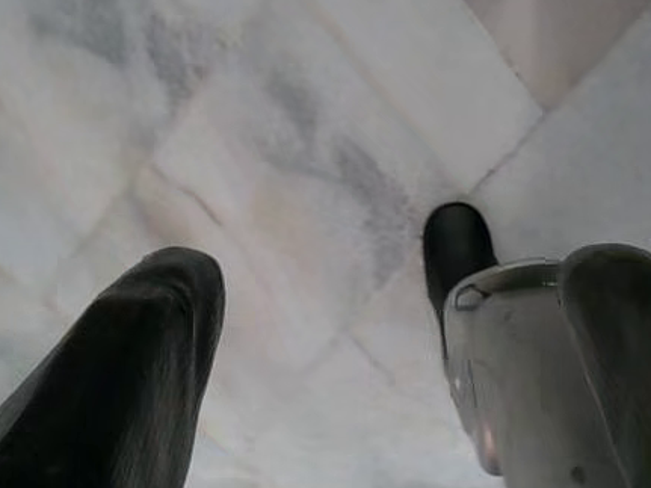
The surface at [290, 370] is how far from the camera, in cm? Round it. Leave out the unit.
66
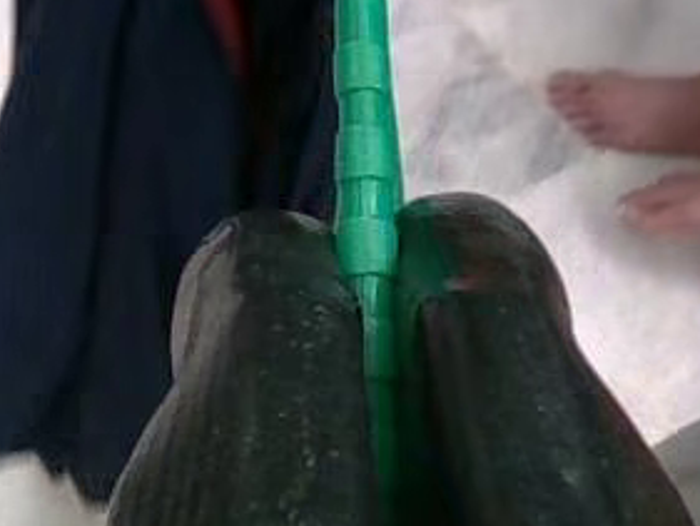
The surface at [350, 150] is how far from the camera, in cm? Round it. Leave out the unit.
9
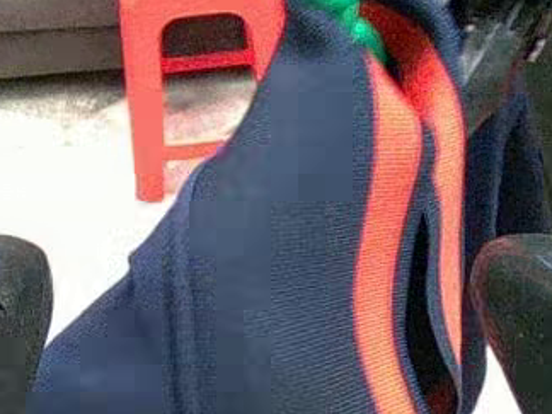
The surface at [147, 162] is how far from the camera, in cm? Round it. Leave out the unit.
120
